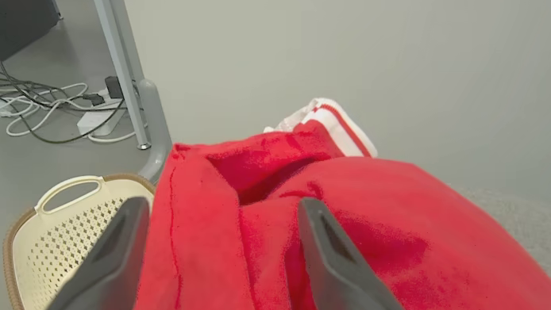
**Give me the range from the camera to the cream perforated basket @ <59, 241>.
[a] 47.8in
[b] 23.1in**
b

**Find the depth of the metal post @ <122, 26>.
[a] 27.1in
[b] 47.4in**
a

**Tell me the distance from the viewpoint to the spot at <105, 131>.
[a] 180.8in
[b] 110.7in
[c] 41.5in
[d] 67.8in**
c

